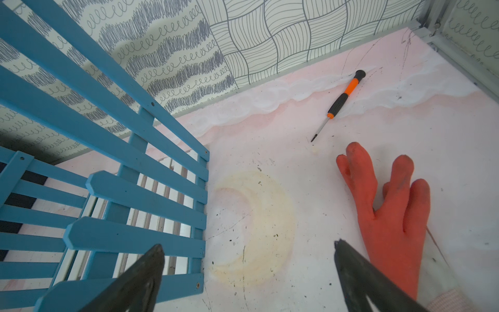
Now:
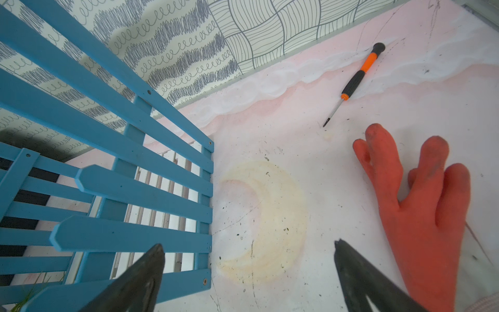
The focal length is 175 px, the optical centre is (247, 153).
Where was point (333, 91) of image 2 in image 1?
[320, 110]
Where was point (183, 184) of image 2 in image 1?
[179, 191]
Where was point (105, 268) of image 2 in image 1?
[109, 267]
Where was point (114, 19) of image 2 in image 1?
[119, 32]
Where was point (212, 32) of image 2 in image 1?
[212, 49]
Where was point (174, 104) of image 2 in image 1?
[171, 112]
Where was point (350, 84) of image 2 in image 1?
[335, 105]
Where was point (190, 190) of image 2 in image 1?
[185, 197]
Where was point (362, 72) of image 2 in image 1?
[346, 94]
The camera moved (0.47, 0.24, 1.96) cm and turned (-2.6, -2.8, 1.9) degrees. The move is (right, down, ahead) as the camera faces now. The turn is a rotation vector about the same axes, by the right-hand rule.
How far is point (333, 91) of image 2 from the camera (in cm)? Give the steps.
Same point in image 1: (320, 110)
Lens distortion: small
With the camera's turn undone = (320, 110) rotated by (2.6, 2.8, -1.9) degrees = (330, 98)
Disparity in y = 98 - 91 = 7 px, too small to triangulate
Estimated depth ~ 27.0 cm
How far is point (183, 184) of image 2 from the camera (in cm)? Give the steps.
Same point in image 1: (179, 191)
Lens distortion: small
With the camera's turn undone = (179, 191) rotated by (2.6, 2.8, -1.9) degrees = (190, 184)
Disparity in x = 190 - 183 = 7 px, too small to triangulate
Estimated depth ~ 23.2 cm
